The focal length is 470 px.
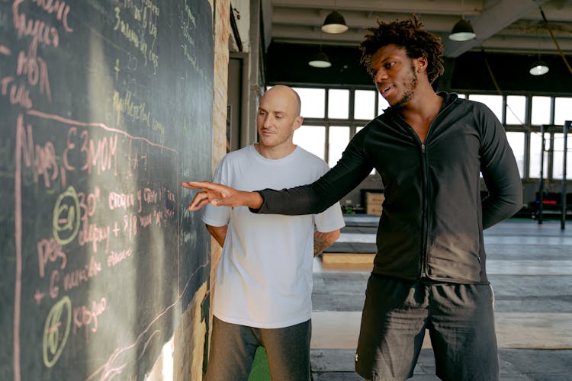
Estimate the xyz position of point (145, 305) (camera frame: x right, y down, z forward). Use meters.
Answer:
(-0.37, 0.30, 1.22)

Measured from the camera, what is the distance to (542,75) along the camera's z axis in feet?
44.3

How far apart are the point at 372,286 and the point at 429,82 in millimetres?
740

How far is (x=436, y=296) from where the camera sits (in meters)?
1.47

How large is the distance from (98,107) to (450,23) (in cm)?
1155

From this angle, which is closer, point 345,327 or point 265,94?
point 265,94

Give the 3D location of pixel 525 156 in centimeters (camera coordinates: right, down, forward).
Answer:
(721, -102, 1409)

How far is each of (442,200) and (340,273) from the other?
14.1 ft

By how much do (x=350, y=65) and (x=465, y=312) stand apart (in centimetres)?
1230

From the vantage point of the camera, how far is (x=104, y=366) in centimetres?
96

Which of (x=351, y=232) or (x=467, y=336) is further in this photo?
(x=351, y=232)

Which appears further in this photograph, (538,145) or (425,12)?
(538,145)

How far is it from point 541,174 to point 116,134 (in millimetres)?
12686

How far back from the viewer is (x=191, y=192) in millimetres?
1824

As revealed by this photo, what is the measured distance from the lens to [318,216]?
186 cm

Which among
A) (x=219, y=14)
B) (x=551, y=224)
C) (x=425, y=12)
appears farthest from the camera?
(x=551, y=224)

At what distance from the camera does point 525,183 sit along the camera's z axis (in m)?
14.1

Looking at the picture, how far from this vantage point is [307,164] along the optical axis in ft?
5.81

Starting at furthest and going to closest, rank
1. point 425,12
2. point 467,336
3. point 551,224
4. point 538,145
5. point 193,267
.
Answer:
1. point 538,145
2. point 551,224
3. point 425,12
4. point 193,267
5. point 467,336

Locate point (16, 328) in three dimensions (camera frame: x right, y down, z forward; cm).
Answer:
(-36, 19, 63)

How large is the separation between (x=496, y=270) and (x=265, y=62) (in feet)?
25.8

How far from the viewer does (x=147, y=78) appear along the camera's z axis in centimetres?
120

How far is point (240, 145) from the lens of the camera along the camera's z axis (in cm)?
549
